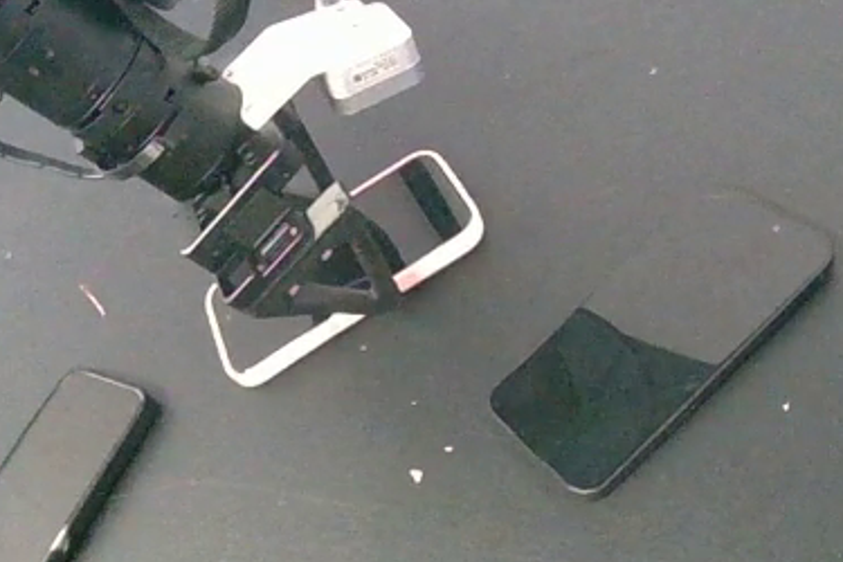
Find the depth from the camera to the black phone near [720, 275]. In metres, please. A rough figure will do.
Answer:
roughly 0.37 metres
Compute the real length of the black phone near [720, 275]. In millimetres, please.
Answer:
roughly 148 millimetres
